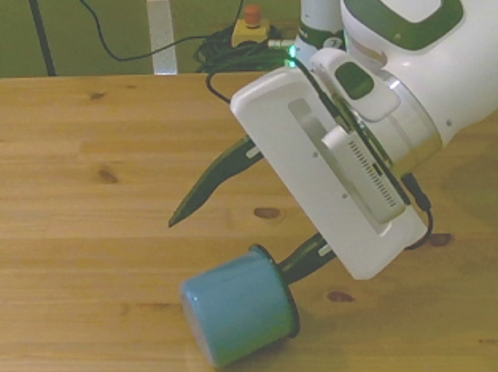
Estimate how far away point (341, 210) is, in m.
0.529
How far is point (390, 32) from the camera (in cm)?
51.7
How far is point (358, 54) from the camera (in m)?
0.586
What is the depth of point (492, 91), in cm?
50.5
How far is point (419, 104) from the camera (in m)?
0.501
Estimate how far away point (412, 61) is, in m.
0.515
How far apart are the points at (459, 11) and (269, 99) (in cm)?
17.2
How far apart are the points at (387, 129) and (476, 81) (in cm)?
8.1
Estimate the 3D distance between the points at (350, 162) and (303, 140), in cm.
4.6
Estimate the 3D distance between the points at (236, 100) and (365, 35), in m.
0.129
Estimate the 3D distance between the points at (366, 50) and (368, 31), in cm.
3.6
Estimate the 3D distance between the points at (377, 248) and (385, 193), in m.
0.049
